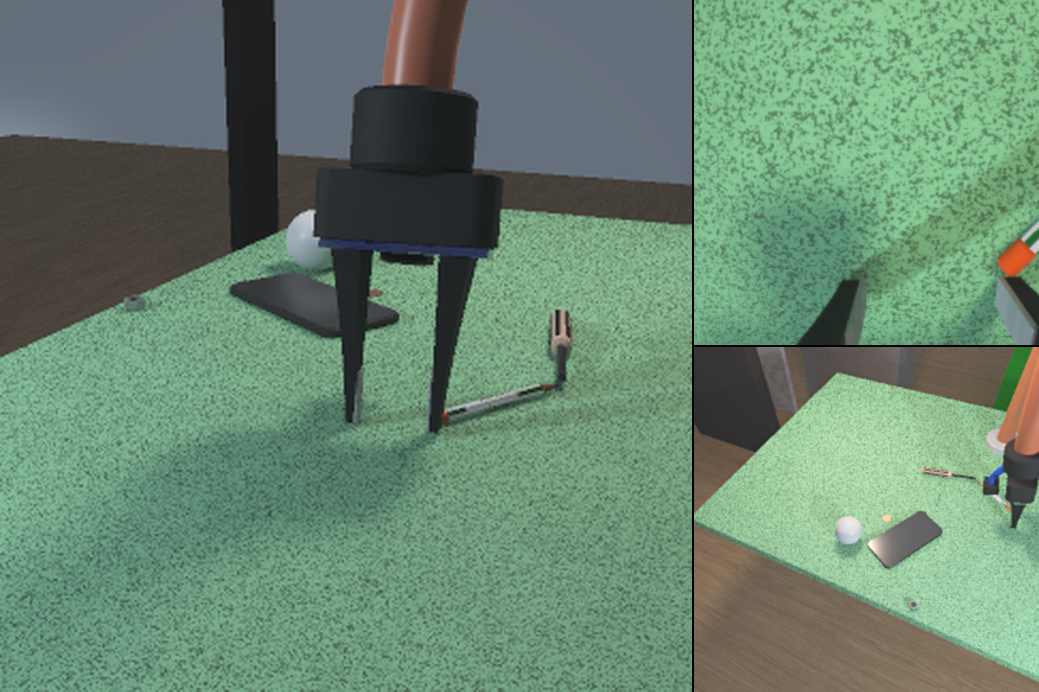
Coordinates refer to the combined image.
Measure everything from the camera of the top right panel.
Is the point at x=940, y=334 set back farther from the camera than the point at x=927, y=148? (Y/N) Y
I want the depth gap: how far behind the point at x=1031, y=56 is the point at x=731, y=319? 4.4 centimetres
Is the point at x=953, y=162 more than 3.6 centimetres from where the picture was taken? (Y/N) Y
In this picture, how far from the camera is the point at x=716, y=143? 8.8 centimetres
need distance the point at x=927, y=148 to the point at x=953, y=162 0.8 centimetres
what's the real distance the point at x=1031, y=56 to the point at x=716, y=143 9.1 centimetres
